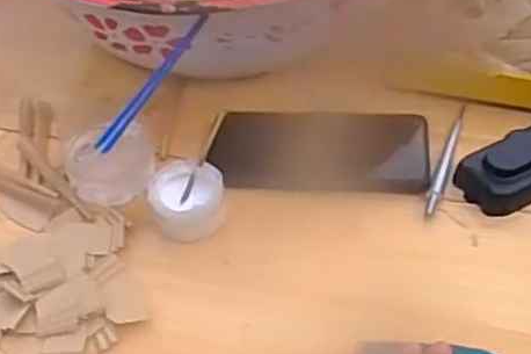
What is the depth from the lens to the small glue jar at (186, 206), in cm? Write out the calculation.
Edges: (186, 159), (186, 242)
Real span across the line of sight ≈ 5.7 cm
Apparent span = 242 − 159 = 83 px
Focal length ≈ 720 px
Distance from the camera = focal length × real span ÷ apparent span = 720 × 5.7 ÷ 83 = 49.4 cm
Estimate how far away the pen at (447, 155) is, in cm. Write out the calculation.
Edges: (465, 105), (427, 218)
Real span across the line of sight ≈ 8.6 cm
Apparent span = √((465 − 427)² + (218 − 105)²) = 119 px
Distance from the camera = focal length × real span ÷ apparent span = 720 × 8.6 ÷ 119 = 52.0 cm
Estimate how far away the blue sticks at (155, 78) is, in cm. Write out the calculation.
Edges: (206, 14), (97, 152)
Real span across the line of sight ≈ 12.7 cm
Apparent span = √((206 − 97)² + (152 − 14)²) = 176 px
Distance from the camera = focal length × real span ÷ apparent span = 720 × 12.7 ÷ 176 = 52.0 cm
